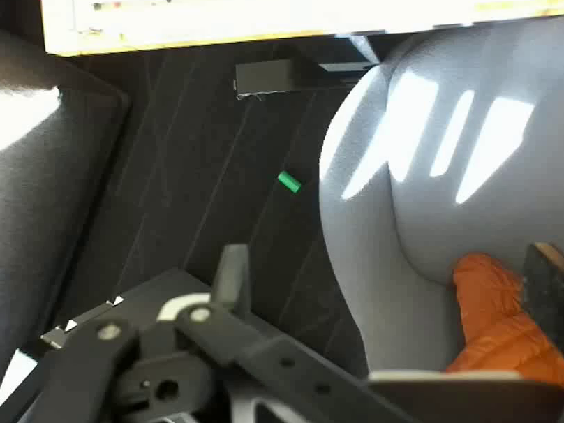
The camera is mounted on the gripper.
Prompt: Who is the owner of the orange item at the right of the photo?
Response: The photo does not show who owns it, so I cannot tell.

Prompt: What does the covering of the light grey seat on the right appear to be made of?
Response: It appears to be made of woven fabric.

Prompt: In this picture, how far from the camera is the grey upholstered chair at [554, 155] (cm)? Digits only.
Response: 78.5

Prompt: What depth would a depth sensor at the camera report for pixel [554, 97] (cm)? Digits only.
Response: 76.2

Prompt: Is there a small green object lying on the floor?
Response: Yes, there is.

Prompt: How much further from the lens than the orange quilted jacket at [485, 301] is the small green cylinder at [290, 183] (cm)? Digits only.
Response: 52.5

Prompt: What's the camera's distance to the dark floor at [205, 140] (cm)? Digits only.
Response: 133.6

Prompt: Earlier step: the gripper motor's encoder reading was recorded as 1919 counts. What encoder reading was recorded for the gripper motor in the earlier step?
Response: The recorded encoder reading was 1919 counts.

